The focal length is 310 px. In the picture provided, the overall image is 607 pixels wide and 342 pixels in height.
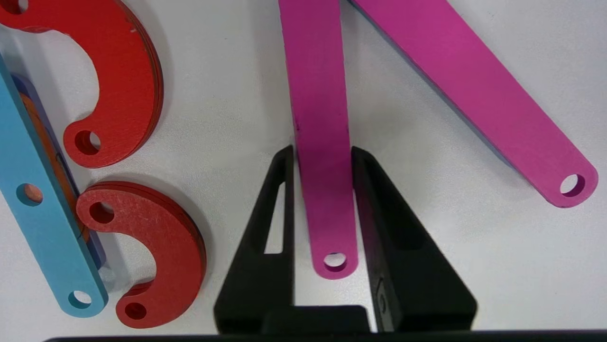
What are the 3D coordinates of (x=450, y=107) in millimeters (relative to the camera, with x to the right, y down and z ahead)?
(60, -24, 121)

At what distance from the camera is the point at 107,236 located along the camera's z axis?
137 millimetres

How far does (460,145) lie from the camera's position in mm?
126

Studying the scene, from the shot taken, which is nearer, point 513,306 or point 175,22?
point 175,22

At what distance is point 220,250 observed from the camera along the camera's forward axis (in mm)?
140

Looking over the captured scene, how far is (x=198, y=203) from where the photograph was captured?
133 mm

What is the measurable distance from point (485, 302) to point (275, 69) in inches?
5.89

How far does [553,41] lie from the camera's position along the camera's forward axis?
11.4cm

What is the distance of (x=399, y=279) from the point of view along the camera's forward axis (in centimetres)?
7.0

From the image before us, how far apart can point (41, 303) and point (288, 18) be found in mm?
176

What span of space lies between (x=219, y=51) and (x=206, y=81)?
0.040 ft

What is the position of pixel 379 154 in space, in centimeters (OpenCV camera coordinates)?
(3.3, -0.6, 12.7)

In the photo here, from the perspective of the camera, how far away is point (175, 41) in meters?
0.113

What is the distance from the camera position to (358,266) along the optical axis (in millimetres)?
144

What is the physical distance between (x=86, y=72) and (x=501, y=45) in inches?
6.21

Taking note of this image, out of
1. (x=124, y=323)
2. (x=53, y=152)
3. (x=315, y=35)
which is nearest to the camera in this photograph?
(x=315, y=35)

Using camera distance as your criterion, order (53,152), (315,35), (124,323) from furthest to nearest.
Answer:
(124,323) → (53,152) → (315,35)

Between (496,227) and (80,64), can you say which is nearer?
(80,64)

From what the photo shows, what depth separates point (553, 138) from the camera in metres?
0.114

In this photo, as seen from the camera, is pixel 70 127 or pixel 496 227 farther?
pixel 496 227

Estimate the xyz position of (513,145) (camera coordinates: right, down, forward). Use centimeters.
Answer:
(8.1, -0.9, 11.5)

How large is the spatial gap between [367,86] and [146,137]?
8.8 cm

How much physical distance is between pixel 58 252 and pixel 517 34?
20.2 centimetres
